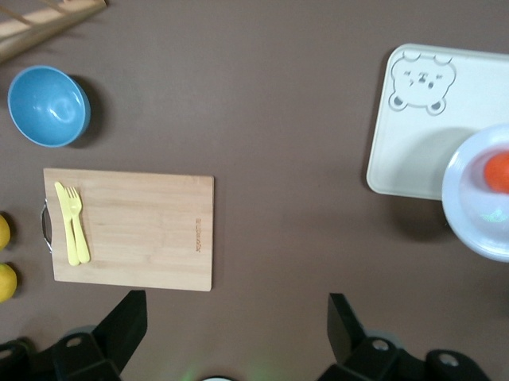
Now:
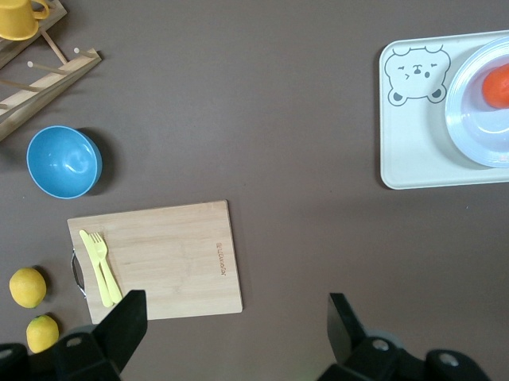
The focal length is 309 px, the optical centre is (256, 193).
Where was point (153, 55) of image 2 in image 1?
[162, 12]
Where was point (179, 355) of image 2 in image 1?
hidden
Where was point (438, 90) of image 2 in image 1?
[438, 103]
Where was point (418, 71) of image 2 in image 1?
[423, 79]
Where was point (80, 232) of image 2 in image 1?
[56, 184]
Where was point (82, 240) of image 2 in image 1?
[56, 192]
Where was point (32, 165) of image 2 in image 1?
[13, 104]
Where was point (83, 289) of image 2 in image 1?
[49, 243]
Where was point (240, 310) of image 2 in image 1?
[208, 289]
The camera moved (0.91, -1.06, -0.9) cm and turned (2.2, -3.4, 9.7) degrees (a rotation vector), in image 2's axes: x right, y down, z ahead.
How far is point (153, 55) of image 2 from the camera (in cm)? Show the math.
Same point in image 1: (162, 12)
Lens distortion: small
Without the rotation = (162, 12) rotated by (-2.2, 3.4, -9.7) degrees = (156, 47)
Shift in y = 47 - 55 = -8 px, too small to triangulate
Estimated depth ≈ 56.6 cm
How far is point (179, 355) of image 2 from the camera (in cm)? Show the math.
Same point in image 1: hidden, so can't triangulate
Estimated depth ≈ 67.9 cm
